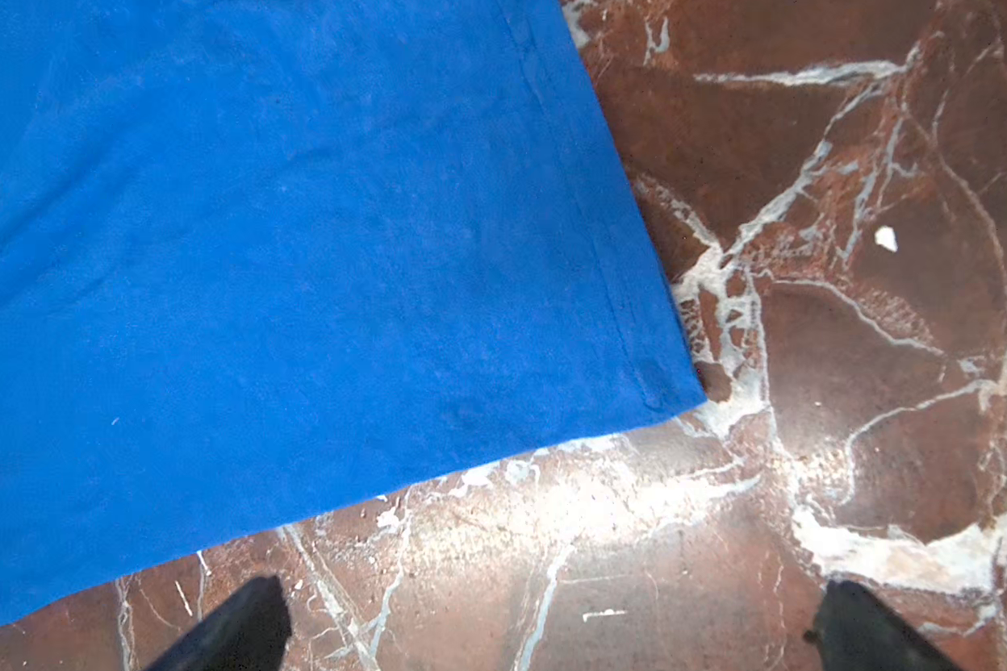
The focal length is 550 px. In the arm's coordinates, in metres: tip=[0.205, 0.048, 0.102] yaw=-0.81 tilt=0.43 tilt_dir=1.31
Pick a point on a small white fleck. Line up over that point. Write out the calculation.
Small white fleck: pixel (885, 239)
Where the gripper would land: (605, 420)
Error right in the image ≈ 0.084 m
Error up in the image ≈ 0.058 m
Image right, in the arm's axes = (cos(yaw), sin(yaw)) = (cos(-0.81), sin(-0.81)) = (0.689, -0.724)
Image up, in the arm's axes = (-sin(yaw), cos(yaw)) = (0.724, 0.689)
Move = error right * image right + error up * image up = 0.084 * (0.689, -0.724) + 0.058 * (0.724, 0.689) = (0.100, -0.021) m
Goal = tip + move = (0.205, 0.048) + (0.100, -0.021) = (0.305, 0.027) m
Length of the move = sqrt(0.100^2 + (-0.021)^2) = 0.102 m
Lined up before moving (within 0.02 m)? 0.102 >= 0.02, so no
